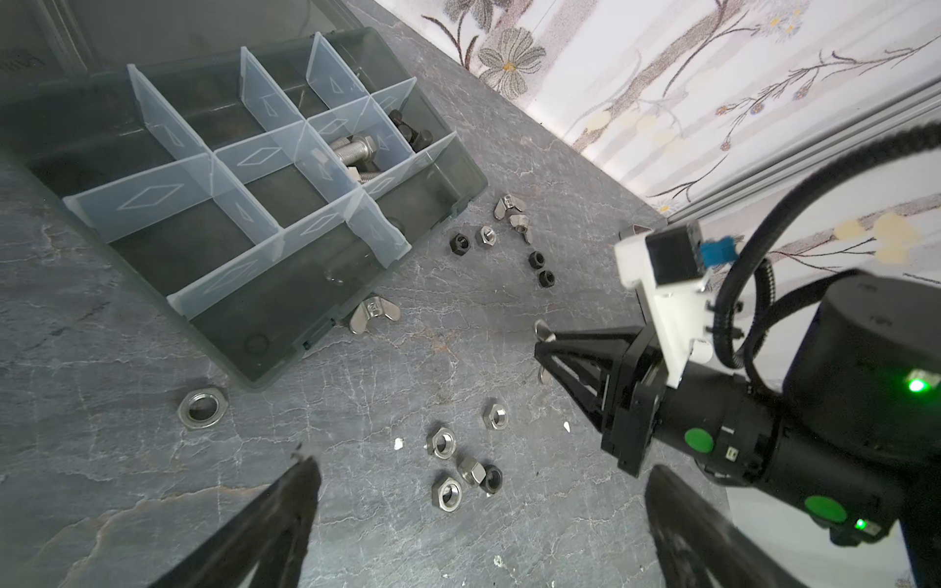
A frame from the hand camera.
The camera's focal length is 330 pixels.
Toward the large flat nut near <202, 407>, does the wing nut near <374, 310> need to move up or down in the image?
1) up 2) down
2
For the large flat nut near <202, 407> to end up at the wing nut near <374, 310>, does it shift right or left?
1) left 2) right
2
